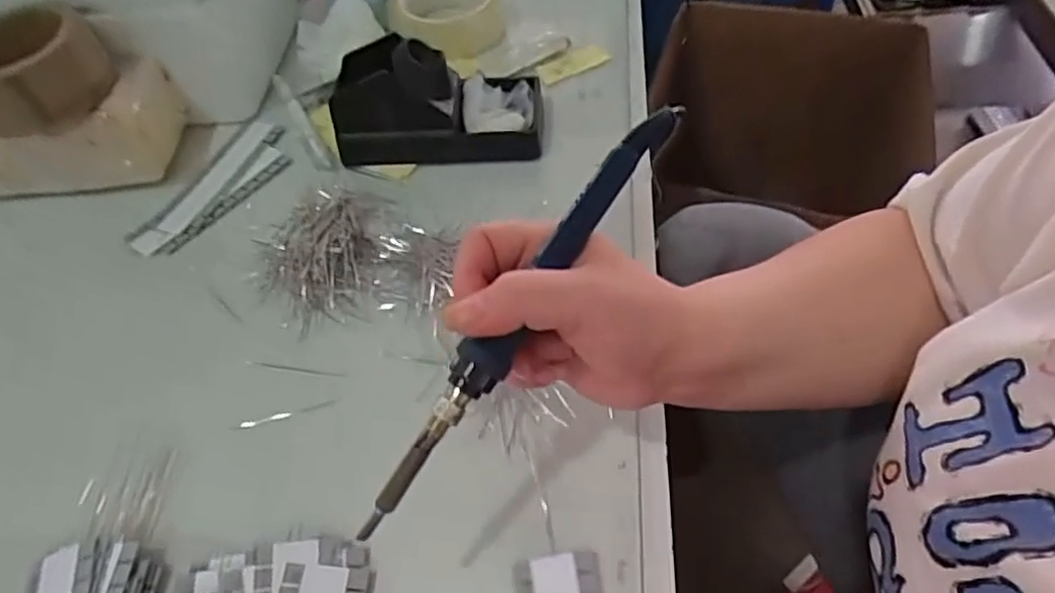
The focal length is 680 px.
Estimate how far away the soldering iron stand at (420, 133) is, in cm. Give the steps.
Edges: (328, 103), (541, 95)
Physical size parallel to the image plane ≈ 15.8 cm
Apparent size = √((541 - 328)² + (103 - 95)²) = 213 px
Depth = focal length × physical size / apparent size = 680 × 15.8 / 213 = 50.4 cm
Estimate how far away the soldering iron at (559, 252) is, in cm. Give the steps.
Edges: (679, 121), (360, 530)
Physical size parallel to the image plane ≈ 21.1 cm
Apparent size = √((679 - 360)² + (530 - 121)²) = 519 px
Depth = focal length × physical size / apparent size = 680 × 21.1 / 519 = 27.6 cm
